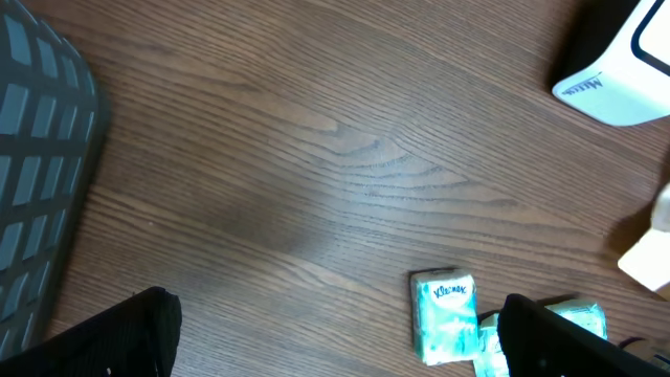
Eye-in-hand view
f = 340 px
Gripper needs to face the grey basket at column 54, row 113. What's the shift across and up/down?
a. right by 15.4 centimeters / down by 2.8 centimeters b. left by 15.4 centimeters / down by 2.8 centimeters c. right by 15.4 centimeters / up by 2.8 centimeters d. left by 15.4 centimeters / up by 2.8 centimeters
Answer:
d.
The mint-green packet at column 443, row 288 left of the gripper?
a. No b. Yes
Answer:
a.
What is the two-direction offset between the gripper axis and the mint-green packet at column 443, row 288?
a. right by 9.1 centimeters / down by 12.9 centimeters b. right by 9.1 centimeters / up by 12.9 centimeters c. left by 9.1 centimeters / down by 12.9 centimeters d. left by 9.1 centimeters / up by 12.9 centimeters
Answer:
a.
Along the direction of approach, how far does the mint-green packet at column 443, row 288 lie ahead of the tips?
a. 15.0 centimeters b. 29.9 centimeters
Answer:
a.
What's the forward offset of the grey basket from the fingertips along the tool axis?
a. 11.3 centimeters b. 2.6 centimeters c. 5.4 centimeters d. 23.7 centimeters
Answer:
a.
